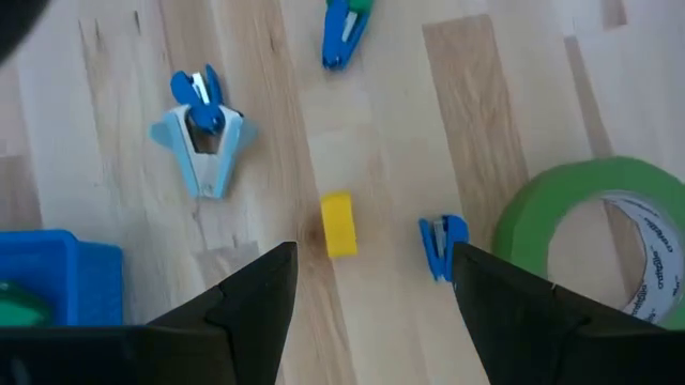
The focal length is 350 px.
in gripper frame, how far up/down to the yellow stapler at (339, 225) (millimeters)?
down: 27mm
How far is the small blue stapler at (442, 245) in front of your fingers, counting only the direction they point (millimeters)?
roughly 85mm
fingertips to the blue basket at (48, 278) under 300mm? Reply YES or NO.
YES
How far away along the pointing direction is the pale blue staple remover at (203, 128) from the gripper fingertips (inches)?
roughly 4.3in
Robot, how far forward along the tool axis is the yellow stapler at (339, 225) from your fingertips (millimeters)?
roughly 83mm
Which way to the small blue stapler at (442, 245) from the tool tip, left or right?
right
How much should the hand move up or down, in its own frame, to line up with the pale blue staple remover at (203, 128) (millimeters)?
up: 23mm
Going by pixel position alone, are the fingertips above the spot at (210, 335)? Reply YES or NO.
YES
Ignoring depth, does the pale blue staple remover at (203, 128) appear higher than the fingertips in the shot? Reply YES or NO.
YES
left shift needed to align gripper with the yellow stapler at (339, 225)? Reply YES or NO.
YES
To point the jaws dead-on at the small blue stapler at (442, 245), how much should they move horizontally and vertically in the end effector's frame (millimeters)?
right: 47mm and down: 42mm
